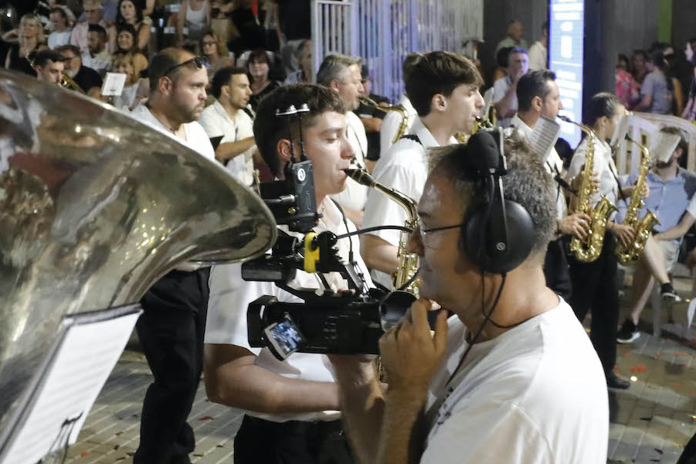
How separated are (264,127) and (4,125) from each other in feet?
6.73

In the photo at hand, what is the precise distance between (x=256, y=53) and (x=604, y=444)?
9459 mm

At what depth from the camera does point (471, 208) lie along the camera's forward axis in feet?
6.63

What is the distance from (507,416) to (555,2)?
960cm

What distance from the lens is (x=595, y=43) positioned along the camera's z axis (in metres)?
9.57

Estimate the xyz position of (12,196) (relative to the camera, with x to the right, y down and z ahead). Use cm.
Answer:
(-48, -5, 154)

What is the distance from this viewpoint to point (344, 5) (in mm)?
11894

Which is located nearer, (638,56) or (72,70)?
(72,70)

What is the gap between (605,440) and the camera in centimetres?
201

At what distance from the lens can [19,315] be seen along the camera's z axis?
1.49m

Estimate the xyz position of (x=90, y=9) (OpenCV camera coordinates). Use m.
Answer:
(-3.45, -2.98, 14.37)

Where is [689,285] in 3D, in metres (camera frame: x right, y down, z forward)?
(3.24, 0.51, 9.98)

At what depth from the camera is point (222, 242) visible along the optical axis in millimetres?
1731

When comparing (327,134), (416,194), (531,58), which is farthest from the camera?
(531,58)

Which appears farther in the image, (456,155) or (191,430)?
(191,430)

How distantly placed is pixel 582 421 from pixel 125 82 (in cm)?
815

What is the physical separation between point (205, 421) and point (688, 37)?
12.9 meters

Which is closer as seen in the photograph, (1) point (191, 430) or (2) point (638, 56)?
(1) point (191, 430)

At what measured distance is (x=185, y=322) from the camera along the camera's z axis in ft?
17.1

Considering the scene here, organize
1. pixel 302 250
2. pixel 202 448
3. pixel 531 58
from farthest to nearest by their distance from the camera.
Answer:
pixel 531 58 → pixel 202 448 → pixel 302 250

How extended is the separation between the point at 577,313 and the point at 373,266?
100 inches

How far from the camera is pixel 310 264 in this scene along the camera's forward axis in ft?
7.70

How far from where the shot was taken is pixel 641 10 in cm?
1713
